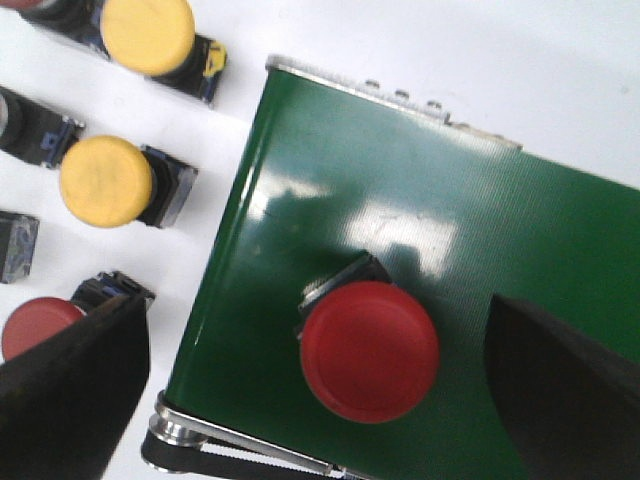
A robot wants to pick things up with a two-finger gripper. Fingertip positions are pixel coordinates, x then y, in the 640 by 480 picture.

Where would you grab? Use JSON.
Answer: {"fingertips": [[123, 249], [138, 120]]}

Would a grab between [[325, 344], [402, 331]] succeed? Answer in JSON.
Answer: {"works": false, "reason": "too_narrow"}

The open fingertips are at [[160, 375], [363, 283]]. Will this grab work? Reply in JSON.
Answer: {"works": false, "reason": "finger_hits_object"}

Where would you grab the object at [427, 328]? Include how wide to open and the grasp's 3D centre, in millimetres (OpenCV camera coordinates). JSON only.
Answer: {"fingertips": [[275, 356], [449, 301]], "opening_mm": 63, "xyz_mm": [14, 38, 170]}

